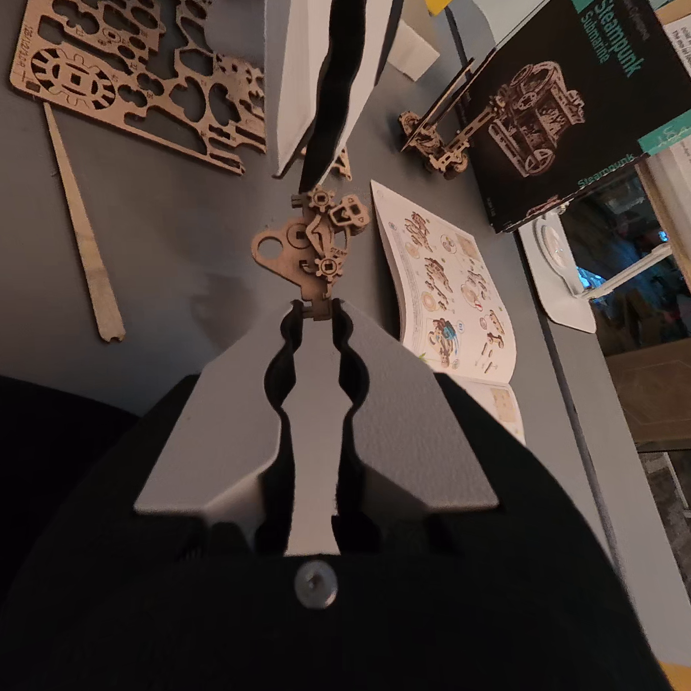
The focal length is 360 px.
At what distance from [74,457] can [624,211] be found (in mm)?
5161

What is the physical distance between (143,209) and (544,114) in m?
0.393

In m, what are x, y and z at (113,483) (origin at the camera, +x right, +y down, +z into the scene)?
(-0.044, 0.026, 0.066)

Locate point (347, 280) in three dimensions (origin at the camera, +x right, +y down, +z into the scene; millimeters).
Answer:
(0, -43, 231)

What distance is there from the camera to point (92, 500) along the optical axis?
0.063 meters

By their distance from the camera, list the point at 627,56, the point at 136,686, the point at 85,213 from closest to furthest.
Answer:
the point at 136,686
the point at 85,213
the point at 627,56

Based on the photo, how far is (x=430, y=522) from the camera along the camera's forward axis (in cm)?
6.5

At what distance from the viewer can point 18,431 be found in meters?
0.095

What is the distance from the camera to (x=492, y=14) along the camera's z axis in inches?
106.40

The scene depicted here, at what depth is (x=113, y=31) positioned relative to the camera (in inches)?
6.56

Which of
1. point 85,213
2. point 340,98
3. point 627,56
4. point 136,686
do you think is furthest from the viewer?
point 627,56

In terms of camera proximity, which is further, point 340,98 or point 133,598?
point 340,98

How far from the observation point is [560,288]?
478 millimetres

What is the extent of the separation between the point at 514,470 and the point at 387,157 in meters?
0.299

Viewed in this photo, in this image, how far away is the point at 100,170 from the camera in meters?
0.148

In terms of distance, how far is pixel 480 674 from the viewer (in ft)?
0.147

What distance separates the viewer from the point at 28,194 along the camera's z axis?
128mm

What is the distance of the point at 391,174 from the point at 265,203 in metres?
0.146

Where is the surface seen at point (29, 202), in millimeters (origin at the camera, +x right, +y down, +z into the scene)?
(-121, -55, 127)

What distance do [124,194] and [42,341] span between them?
0.074 meters

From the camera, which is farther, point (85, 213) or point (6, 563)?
point (85, 213)
